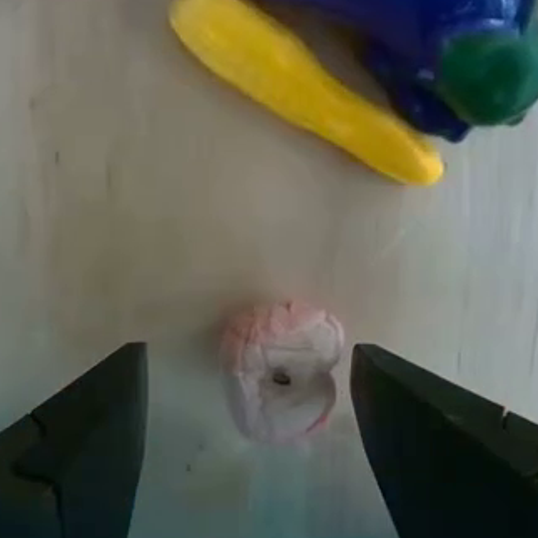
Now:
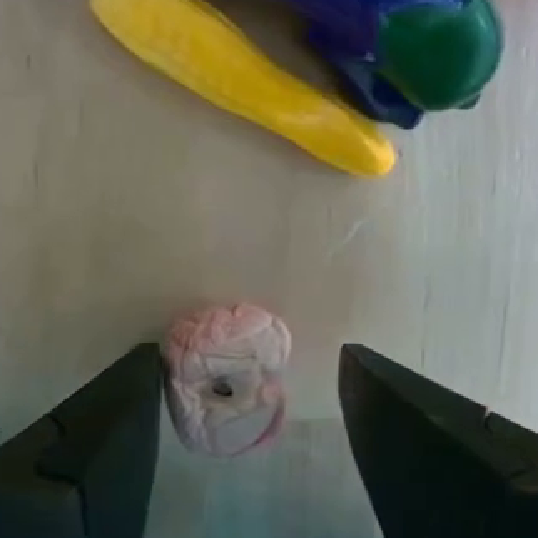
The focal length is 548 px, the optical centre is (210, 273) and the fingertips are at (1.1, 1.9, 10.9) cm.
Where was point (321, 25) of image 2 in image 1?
[382, 46]
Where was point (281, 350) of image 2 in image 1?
[335, 343]
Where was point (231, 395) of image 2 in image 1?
[289, 384]
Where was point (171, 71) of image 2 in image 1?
[242, 85]
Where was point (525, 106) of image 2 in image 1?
out of view
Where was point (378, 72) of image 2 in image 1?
[432, 90]
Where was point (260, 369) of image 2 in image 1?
[316, 360]
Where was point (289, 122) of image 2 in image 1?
[348, 134]
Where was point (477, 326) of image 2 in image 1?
[511, 329]
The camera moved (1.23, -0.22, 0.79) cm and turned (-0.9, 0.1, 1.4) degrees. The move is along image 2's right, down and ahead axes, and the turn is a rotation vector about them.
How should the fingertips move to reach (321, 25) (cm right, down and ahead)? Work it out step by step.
Match in image 1: (382, 46)
Lens distortion: small
Without the rotation = (382, 46) rotated by (0.9, -0.1, -1.4) degrees = (376, 32)
Shift in x = 376 - 321 = 55 px
Pixels from centre = 376 - 210 = 166 px
Depth = (focal length · move right - pixels from centre · move ahead) / shift = (548 · 1.23 - 166 · 0.79) / 55 = (674.04 - 131.14) / 55 = 542.9 / 55 = 9.9 cm
Right of the camera = (x - centre x) · depth / focal length = (321 - 210) · 9.9 / 548 = 2.0 cm
Down from the camera = (y - centre y) · depth / focal length = (25 - 273) · 9.9 / 548 = -4.5 cm
Offset = (right, down, depth) - fingertips = (2.0, -4.5, 9.9) - (1.1, 1.9, 10.9) = (0.9, -6.4, -1.0) cm
Between the fingers? no
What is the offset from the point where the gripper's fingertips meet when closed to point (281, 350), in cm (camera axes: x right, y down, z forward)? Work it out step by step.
Match in image 1: (335, 343)
Lens distortion: small
Without the rotation = (335, 343) rotated by (0.9, -0.1, -1.4) degrees = (335, 331)
Shift in x = 335 - 281 = 54 px
Pixels from centre = 335 - 210 = 125 px
Depth = (focal length · move right - pixels from centre · move ahead) / shift = (548 · 1.23 - 125 · 0.79) / 54 = (674.04 - 98.75) / 54 = 575.29 / 54 = 10.7 cm
Right of the camera = (x - centre x) · depth / focal length = (281 - 210) · 10.7 / 548 = 1.4 cm
Down from the camera = (y - centre y) · depth / focal length = (350 - 273) · 10.7 / 548 = 1.5 cm
Offset = (right, down, depth) - fingertips = (1.4, 1.5, 10.7) - (1.1, 1.9, 10.9) = (0.3, -0.4, -0.2) cm
Between the fingers? yes
